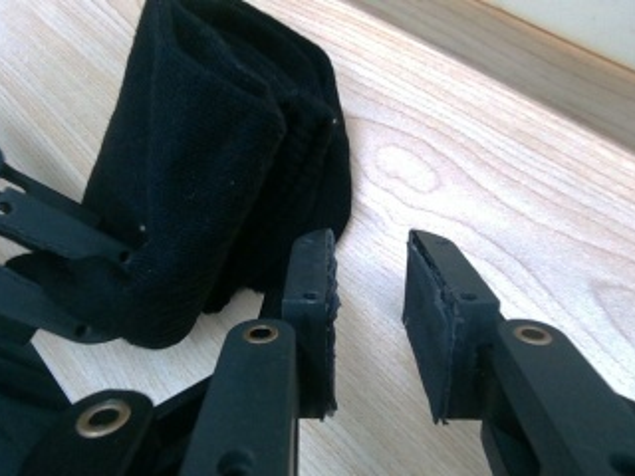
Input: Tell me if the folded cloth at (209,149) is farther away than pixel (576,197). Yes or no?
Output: No.
